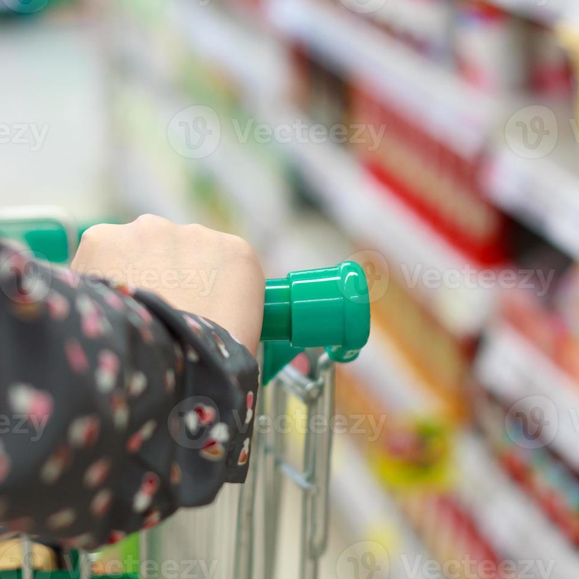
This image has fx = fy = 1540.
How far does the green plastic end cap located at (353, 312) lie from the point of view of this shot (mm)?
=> 745 millimetres.
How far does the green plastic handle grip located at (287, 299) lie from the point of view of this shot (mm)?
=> 754 millimetres.
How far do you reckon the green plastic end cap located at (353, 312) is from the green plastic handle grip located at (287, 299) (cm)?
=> 3.3 centimetres.
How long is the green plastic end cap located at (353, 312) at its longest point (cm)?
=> 4.7 centimetres.
